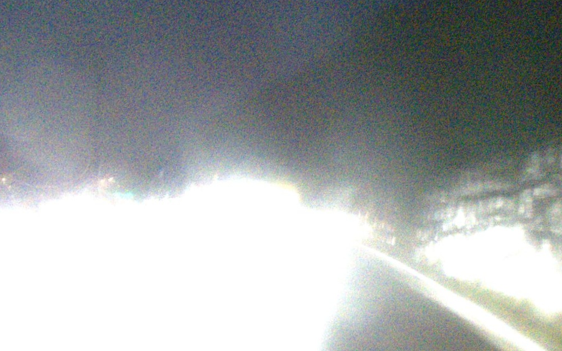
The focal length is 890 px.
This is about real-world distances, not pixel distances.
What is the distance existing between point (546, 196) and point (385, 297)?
368 centimetres

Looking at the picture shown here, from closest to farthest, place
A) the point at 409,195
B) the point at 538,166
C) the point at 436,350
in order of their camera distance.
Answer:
the point at 436,350, the point at 538,166, the point at 409,195

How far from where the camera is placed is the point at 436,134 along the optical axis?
49.1 meters

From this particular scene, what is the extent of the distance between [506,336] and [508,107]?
25141 mm

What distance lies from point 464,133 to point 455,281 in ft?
80.8

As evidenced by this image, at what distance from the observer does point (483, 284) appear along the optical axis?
17.0 meters

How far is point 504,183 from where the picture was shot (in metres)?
18.3

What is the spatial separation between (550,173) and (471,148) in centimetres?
2726

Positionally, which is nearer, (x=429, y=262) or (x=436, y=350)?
(x=436, y=350)

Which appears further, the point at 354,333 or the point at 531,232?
the point at 531,232

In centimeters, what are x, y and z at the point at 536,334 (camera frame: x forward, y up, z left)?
(1022, -179, -300)

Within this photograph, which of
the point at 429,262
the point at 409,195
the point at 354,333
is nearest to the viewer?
the point at 354,333

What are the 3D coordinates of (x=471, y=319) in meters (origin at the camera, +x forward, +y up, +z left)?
(12.62, -1.98, -2.75)

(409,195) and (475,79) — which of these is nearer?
(409,195)

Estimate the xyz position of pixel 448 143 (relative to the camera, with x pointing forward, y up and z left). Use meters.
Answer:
(47.46, 1.66, -9.04)

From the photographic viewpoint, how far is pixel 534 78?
105 feet

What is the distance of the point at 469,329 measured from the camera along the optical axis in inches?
465

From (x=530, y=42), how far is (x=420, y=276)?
1937 cm

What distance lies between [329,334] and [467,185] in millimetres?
12658

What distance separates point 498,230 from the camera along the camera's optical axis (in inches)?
729

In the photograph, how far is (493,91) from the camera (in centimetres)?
4075

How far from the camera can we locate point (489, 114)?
3776cm

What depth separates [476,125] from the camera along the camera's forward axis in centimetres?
4177
